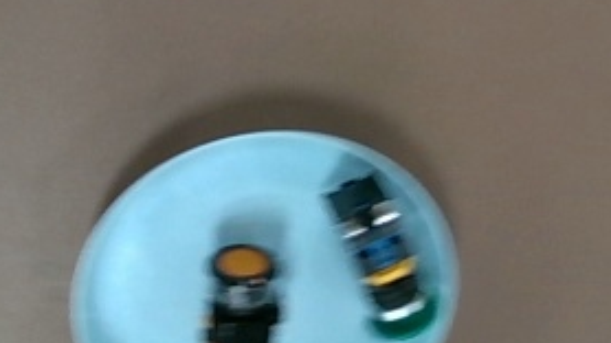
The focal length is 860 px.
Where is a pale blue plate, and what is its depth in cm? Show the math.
Location: (242, 187)
Opposite edges: (75, 341), (454, 246)
Size in pixels = sqrt((454 - 75)^2 + (341 - 246)^2) = 391 px
Real size: about 18.8 cm
Distance = focal length * real size / size in pixels = 860 * 18.8 / 391 = 41.4 cm
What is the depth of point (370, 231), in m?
0.392
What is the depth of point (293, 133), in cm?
38.4
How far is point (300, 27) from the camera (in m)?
0.388
